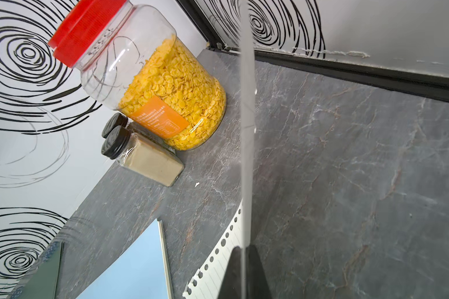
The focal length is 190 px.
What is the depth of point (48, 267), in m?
0.431
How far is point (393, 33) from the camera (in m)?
0.209
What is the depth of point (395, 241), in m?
0.136
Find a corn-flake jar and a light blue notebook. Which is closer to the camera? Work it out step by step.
Corn-flake jar: pixel (116, 40), depth ≈ 20.9 cm
Light blue notebook: pixel (130, 291), depth ≈ 25.8 cm
Compare the depths: 20.9 < 25.8
Closer to the camera: corn-flake jar
